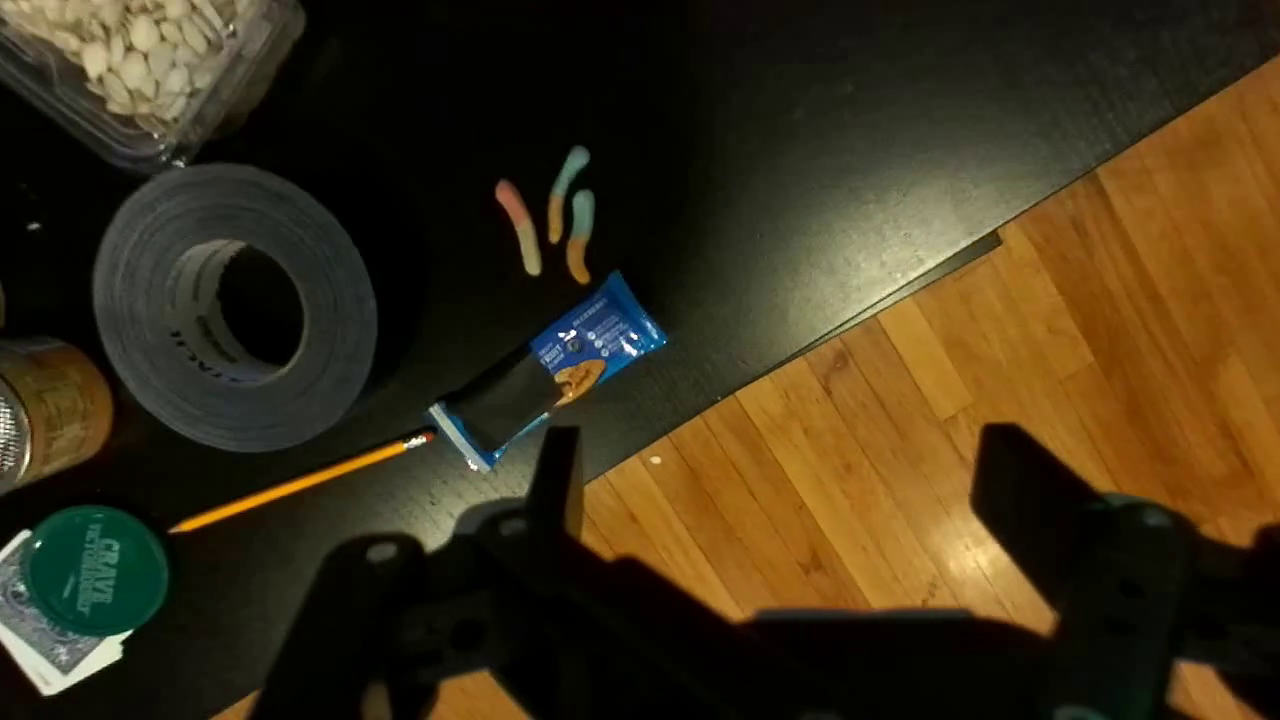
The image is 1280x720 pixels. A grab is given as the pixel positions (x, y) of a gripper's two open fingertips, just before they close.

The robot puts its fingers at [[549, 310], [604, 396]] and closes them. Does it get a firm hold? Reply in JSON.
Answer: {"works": true}

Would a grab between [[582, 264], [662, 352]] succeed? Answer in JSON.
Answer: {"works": false, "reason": "off_balance"}

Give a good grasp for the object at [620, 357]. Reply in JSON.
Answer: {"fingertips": [[511, 330], [577, 416]]}

